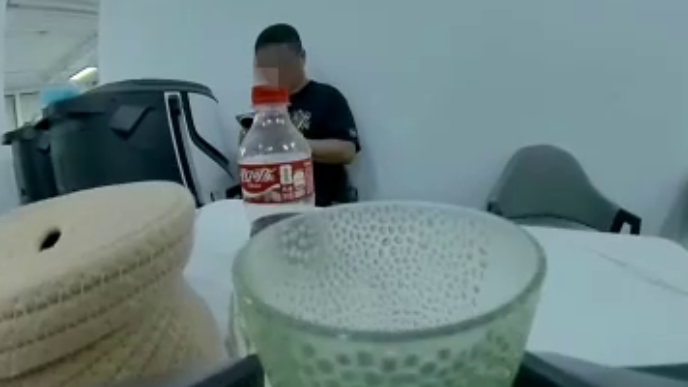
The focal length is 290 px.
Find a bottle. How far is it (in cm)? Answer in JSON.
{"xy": [275, 153], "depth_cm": 20.9}
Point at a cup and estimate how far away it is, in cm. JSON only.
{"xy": [391, 308], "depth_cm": 12.6}
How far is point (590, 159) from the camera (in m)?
1.002
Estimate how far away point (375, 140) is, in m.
1.198
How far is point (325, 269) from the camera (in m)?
0.121
